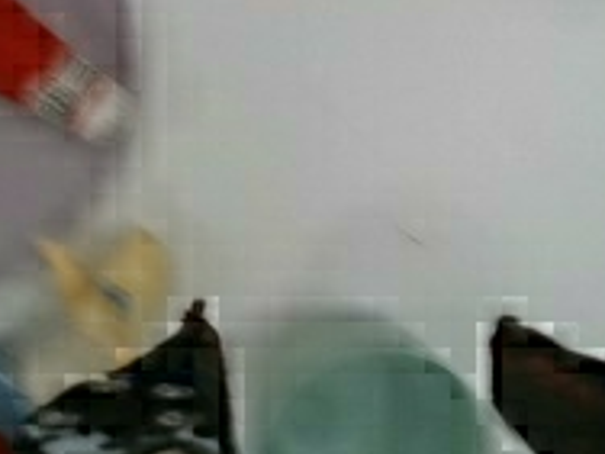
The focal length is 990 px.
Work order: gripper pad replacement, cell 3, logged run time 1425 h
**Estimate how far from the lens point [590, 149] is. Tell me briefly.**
Estimated at 54.9 cm.

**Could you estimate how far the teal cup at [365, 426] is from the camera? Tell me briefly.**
I'd estimate 52.9 cm.

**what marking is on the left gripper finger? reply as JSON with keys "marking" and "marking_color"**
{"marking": "light spots or patches", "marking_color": "whitish grey"}

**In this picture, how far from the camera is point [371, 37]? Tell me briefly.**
Close to 53.4 cm.

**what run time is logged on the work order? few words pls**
1425 h

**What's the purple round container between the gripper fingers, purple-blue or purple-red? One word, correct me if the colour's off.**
Green

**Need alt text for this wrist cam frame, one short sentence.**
A blurry view of a pale surface with a rounded container between two dark gripper fingers and a few items at the left.

